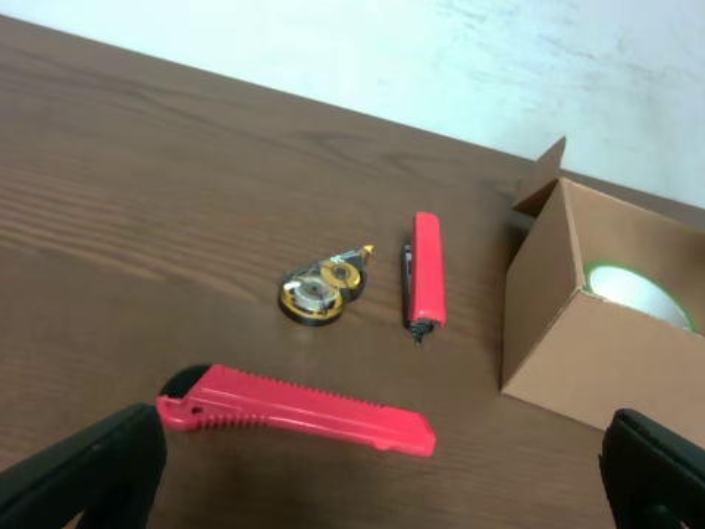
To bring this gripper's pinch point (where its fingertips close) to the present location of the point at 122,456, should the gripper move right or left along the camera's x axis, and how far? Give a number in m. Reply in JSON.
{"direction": "left", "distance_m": 0.045}

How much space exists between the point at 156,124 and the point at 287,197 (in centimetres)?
15.2

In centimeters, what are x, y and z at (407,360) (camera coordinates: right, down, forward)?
(3.7, 6.4, 31.4)

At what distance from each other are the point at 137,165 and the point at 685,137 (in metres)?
0.64

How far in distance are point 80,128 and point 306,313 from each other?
0.909 ft

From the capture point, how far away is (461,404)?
0.30 metres

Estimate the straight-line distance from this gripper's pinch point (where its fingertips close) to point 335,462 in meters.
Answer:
0.17

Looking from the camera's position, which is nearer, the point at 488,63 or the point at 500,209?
the point at 500,209

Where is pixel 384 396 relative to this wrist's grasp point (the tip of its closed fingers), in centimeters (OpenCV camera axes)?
(1.5, 4.6, 19.3)

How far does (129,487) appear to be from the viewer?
88 mm

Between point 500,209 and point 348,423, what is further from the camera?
point 500,209

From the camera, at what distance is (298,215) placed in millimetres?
404

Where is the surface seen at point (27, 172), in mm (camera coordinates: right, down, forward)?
(-240, -68, 365)

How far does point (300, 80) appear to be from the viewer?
1.890 feet

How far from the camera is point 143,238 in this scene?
1.118 feet

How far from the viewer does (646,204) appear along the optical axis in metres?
0.60

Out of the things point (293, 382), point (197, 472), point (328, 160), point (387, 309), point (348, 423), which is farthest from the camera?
point (328, 160)

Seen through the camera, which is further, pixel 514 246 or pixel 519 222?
pixel 519 222

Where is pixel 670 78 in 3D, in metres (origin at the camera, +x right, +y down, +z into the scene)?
(0.378, -0.221, 0.540)

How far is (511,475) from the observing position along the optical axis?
0.27 meters

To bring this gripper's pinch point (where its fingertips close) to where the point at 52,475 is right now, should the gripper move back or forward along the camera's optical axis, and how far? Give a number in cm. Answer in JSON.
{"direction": "back", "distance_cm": 2.7}

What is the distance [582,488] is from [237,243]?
28.0 centimetres

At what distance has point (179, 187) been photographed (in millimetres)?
395

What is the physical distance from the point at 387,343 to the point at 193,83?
1.285 feet

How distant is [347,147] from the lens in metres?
0.52

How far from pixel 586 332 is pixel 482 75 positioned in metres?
0.40

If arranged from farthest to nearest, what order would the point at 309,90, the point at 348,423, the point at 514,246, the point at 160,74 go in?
the point at 309,90, the point at 160,74, the point at 514,246, the point at 348,423
